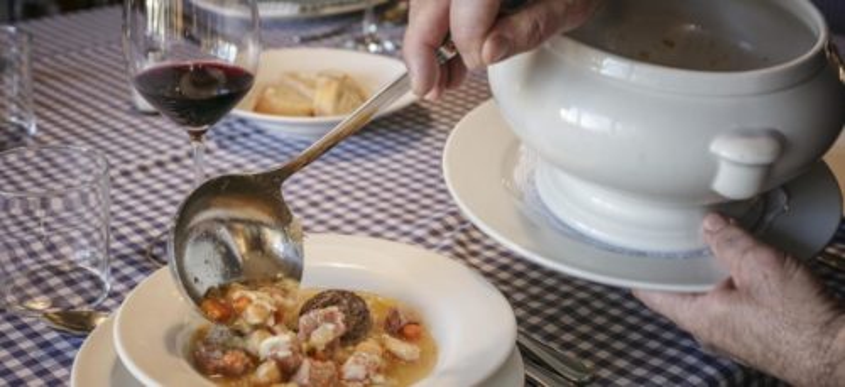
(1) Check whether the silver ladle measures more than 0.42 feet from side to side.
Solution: no
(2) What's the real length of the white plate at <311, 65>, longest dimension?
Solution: I'd guess 0.6 feet.
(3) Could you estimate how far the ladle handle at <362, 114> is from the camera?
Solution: Close to 4.0 feet.
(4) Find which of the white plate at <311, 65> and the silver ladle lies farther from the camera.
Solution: The white plate is further away.
